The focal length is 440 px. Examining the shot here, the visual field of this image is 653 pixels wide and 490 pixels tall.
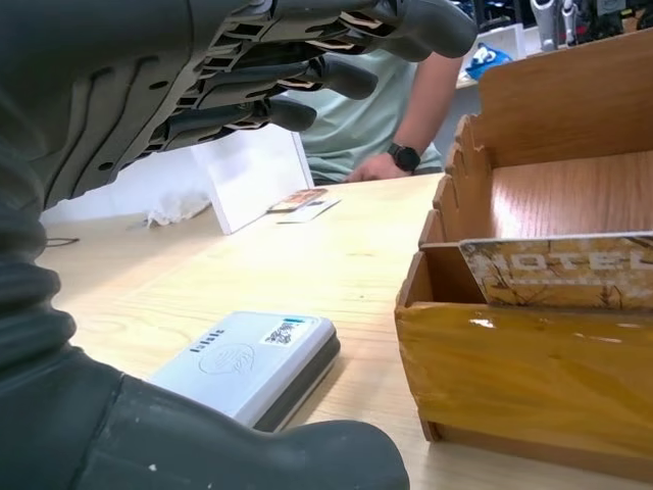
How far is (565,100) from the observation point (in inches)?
8.97

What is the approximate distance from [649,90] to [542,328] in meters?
0.160

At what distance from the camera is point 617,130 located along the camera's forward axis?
0.221 metres

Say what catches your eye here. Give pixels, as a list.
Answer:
- box (602,388)
- card reader (246,362)

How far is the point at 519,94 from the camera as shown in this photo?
0.780ft

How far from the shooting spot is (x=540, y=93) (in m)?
0.232

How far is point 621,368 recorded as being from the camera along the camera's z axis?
0.404 feet

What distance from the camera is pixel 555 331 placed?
0.424ft

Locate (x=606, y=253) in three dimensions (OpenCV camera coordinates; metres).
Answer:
(0.071, 0.002, 0.105)

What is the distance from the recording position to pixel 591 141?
231 mm

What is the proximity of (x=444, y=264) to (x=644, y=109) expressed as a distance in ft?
0.471

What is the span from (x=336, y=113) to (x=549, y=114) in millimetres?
718

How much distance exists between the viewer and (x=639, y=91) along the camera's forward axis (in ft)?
0.686

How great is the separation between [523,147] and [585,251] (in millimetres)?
162

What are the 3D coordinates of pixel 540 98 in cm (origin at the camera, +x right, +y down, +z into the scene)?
(11.8, -8.1, 23.3)
